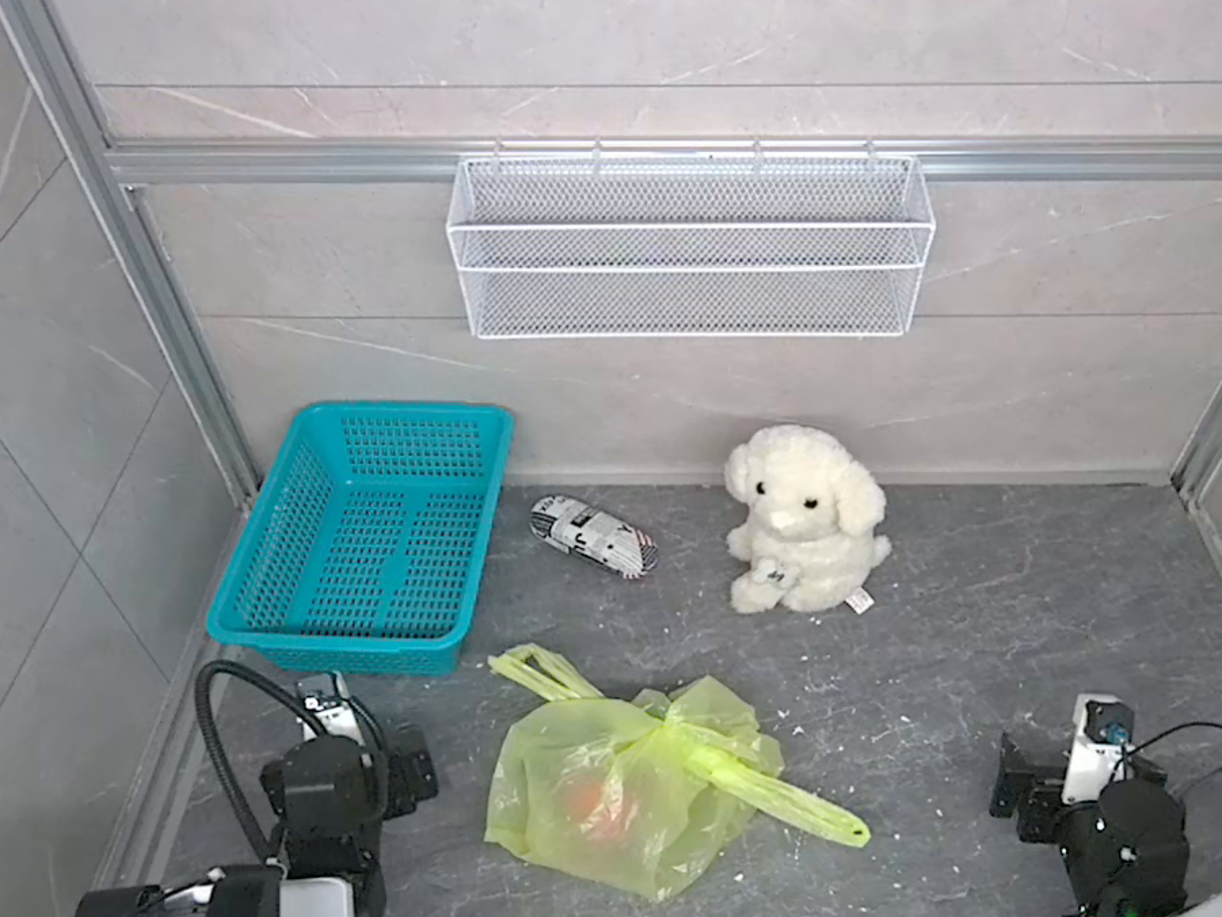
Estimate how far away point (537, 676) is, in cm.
90.1
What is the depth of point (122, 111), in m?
0.915
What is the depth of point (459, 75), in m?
0.886
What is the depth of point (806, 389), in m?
1.169
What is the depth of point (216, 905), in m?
0.489
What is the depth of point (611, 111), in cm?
91.1
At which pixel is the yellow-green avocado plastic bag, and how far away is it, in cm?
(623, 796), 79.4 cm
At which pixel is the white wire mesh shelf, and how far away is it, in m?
(535, 259), 0.901 m
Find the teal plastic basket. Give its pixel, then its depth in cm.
(372, 537), 117.1 cm
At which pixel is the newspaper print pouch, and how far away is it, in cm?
(601, 539), 112.4 cm
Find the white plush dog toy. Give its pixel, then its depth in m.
(813, 517), 0.969 m
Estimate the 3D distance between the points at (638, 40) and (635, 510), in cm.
51.8
